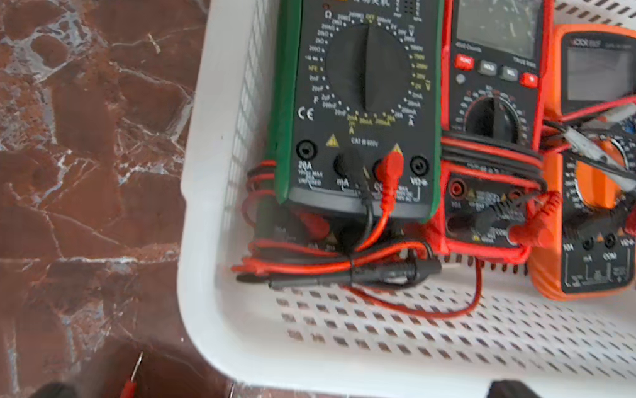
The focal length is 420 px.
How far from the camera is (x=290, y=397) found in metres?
0.28

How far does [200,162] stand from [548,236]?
19.3cm

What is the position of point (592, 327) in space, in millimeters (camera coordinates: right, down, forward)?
(176, 76, 299)

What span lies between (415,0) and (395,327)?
159 millimetres

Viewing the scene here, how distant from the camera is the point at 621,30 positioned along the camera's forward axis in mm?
295

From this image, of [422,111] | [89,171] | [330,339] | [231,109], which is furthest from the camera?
[89,171]

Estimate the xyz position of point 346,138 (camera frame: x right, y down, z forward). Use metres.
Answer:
(0.013, -0.028, 0.204)

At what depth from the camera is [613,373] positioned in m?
0.24

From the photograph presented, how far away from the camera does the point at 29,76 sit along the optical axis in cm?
22.6

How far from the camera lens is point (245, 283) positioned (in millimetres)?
202

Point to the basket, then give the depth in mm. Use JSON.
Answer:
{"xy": [333, 368], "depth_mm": 179}

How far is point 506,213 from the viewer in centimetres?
26.0

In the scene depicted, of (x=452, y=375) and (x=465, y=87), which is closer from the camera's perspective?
(x=452, y=375)

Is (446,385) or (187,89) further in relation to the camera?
(187,89)

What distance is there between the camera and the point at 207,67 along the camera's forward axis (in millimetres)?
157

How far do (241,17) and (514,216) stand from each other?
19.2cm

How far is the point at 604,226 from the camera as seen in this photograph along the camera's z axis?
0.994 feet

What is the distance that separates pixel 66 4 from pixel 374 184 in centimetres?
20.4
